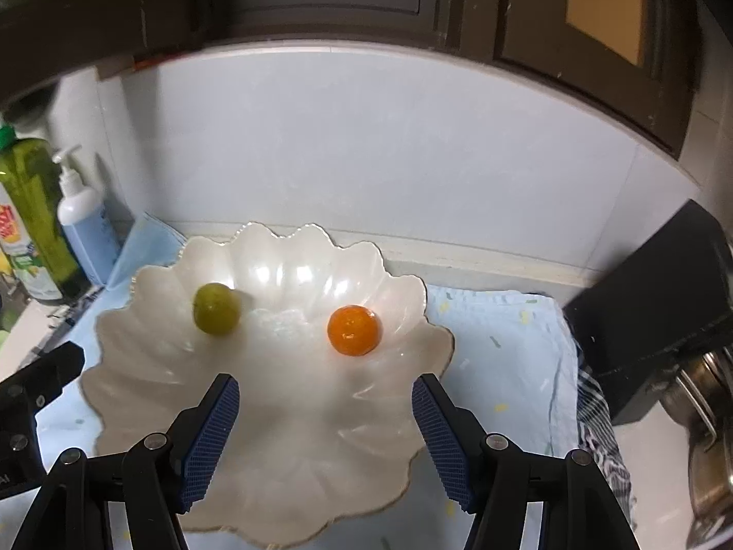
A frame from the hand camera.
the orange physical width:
1.9 inches.
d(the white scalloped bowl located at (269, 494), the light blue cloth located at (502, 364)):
9.3 inches.
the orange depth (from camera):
10.3 inches.
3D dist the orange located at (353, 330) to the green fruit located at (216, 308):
4.7 inches.
